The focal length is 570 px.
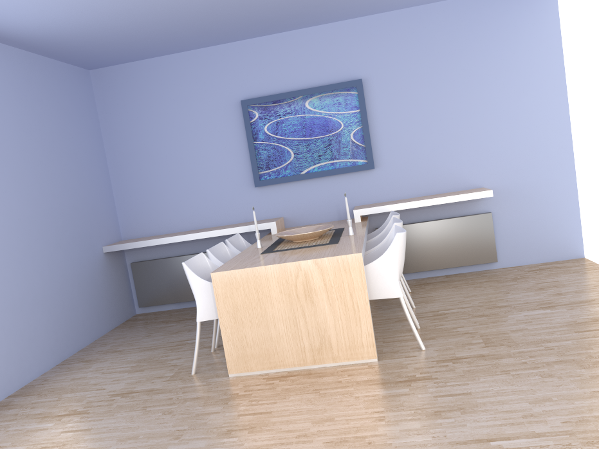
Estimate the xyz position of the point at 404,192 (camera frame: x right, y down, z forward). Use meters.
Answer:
(1.07, -0.33, 5.83)

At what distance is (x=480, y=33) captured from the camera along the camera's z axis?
556cm

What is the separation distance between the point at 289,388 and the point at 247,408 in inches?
12.4

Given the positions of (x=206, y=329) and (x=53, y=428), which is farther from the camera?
(x=206, y=329)

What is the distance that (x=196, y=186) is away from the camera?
241 inches

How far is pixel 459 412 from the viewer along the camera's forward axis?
2.79m

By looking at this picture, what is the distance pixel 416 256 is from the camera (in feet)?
19.1

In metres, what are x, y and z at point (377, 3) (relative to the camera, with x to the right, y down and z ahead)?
(0.72, -2.04, 5.30)

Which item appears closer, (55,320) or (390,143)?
(55,320)

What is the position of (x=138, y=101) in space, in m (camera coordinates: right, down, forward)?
(-1.72, -1.30, 6.11)

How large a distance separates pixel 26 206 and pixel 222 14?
230 centimetres

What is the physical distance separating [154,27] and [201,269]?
2.19m

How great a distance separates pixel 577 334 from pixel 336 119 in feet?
10.3

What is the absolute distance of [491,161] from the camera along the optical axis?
5.68m

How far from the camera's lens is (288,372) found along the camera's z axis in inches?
147

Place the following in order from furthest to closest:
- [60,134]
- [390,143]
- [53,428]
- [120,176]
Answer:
1. [120,176]
2. [390,143]
3. [60,134]
4. [53,428]

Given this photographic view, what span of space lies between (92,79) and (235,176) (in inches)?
73.0

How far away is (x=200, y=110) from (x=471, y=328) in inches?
141

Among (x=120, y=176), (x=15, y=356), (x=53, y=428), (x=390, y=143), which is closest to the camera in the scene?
(x=53, y=428)

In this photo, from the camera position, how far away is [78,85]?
586 centimetres

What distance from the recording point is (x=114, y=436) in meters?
3.15

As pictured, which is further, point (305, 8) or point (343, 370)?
point (305, 8)

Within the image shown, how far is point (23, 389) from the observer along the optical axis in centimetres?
427
